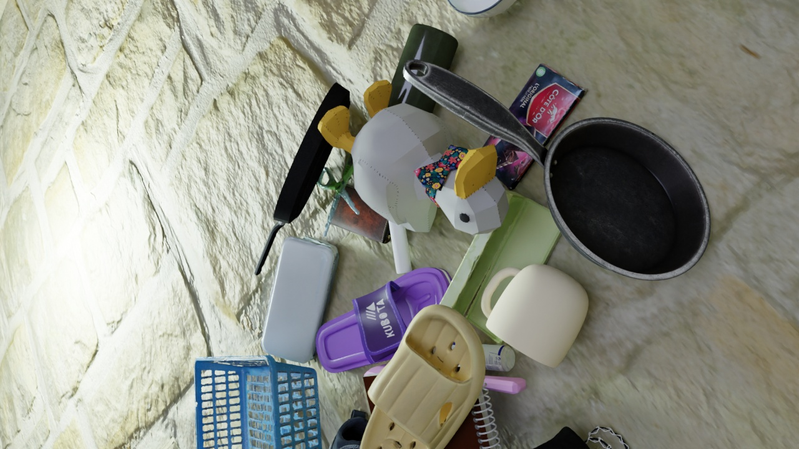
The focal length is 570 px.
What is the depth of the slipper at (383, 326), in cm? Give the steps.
Edge pixels: (324, 369), (445, 270)
True size across the line of sight ≈ 22.8 cm
Size in pixels = √((445 − 324)² + (369 − 270)²) = 156 px
Depth = focal length × true size / size in pixels = 570 × 22.8 / 156 = 83.3 cm
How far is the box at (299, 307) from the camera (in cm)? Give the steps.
Edge pixels: (313, 238), (283, 358)
True size across the line of sight ≈ 20.3 cm
Size in pixels = √((313 − 283)² + (358 − 238)²) = 124 px
Depth = focal length × true size / size in pixels = 570 × 20.3 / 124 = 93.3 cm
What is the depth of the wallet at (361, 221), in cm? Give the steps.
Edge pixels: (332, 215), (389, 237)
True size across the line of sight ≈ 9.7 cm
Size in pixels = √((389 − 332)² + (237 − 215)²) = 61 px
Depth = focal length × true size / size in pixels = 570 × 9.7 / 61 = 90.6 cm
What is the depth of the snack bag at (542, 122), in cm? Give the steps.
Edge pixels: (569, 81), (497, 178)
True size across the line of sight ≈ 15.7 cm
Size in pixels = √((569 − 497)² + (178 − 81)²) = 121 px
Depth = focal length × true size / size in pixels = 570 × 15.7 / 121 = 74.0 cm
